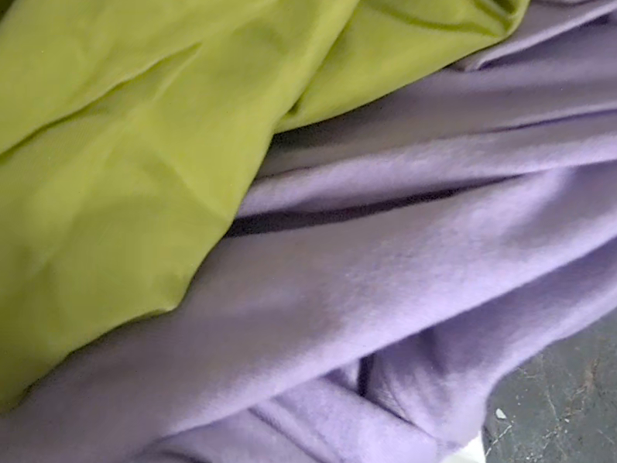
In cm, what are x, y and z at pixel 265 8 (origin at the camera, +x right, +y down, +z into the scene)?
(-1.1, -4.7, 11.5)

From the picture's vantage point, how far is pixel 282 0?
11.8cm

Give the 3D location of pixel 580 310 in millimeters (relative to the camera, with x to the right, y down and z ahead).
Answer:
(60, 17, 137)

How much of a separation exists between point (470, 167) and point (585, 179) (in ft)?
0.08

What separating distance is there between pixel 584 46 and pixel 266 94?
3.13 inches

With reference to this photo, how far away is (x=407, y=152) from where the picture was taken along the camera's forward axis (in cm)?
13.0

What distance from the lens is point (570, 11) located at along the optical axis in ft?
0.47

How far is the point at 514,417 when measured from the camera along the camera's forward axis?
1.160 feet

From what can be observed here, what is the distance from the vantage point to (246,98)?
11.7cm

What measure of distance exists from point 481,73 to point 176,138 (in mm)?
81

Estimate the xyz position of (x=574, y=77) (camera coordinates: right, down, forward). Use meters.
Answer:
(0.060, -0.034, 0.138)

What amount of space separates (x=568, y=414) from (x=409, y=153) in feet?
1.08

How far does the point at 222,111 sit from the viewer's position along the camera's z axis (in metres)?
0.12

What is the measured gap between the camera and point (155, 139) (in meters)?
0.11

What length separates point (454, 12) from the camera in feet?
0.45

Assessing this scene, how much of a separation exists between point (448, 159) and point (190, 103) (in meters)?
0.06

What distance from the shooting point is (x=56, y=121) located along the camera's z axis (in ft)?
0.33

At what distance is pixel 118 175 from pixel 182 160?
0.048 feet
